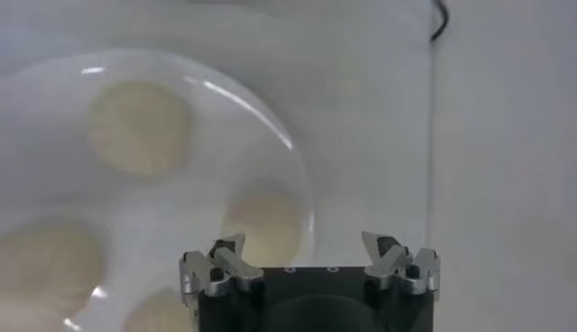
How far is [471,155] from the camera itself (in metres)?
0.451

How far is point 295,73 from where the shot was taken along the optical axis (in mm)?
342

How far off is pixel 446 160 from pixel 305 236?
0.246 metres

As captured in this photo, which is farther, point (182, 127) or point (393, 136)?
point (393, 136)

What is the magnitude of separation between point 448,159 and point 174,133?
0.371 metres

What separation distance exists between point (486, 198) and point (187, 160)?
0.444 metres

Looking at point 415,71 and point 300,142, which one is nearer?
point 300,142

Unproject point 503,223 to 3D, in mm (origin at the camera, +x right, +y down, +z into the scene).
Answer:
(343, 83, 474)

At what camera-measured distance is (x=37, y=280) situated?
240mm

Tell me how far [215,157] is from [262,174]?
0.052m

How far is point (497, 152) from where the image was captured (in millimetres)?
477

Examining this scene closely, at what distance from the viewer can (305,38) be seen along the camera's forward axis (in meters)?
0.349

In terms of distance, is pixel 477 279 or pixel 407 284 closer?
pixel 407 284

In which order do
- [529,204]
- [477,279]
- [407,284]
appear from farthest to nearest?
[529,204]
[477,279]
[407,284]

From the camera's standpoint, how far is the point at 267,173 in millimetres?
317

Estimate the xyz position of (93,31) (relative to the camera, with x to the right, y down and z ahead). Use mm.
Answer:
(-179, -127, 265)

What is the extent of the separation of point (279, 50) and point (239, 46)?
0.153 ft

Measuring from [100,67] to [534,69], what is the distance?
2.175 ft

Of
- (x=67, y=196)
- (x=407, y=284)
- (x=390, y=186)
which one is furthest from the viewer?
(x=390, y=186)

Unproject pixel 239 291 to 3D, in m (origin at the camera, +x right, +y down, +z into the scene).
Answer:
(-0.025, 0.059, 0.145)

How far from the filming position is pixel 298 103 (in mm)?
343

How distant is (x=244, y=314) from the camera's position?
0.133 meters

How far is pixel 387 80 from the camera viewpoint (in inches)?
15.53
